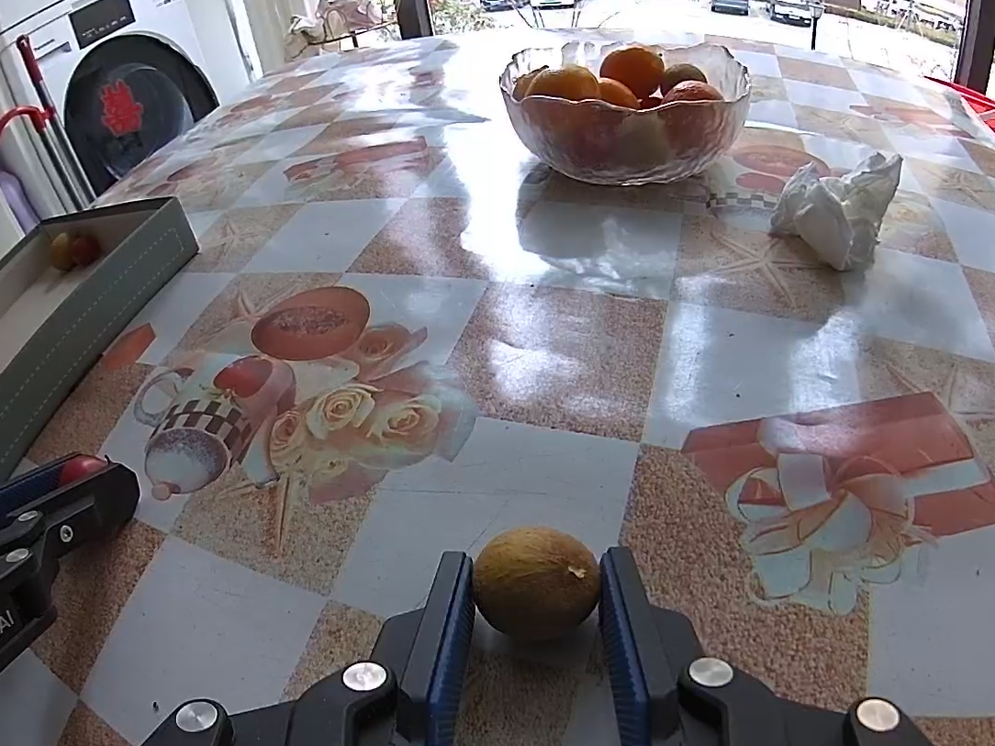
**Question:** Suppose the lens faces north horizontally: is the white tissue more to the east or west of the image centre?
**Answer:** east

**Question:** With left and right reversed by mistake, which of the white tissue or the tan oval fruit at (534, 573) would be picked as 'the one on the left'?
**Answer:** the white tissue

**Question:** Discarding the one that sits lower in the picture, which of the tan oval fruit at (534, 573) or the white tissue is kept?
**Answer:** the white tissue

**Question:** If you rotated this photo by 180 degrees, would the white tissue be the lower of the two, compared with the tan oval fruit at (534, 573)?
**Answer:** yes

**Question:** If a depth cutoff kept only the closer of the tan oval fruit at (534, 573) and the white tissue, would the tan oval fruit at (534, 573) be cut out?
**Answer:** no

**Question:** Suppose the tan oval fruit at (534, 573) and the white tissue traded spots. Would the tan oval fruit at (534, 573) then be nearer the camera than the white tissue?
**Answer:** no

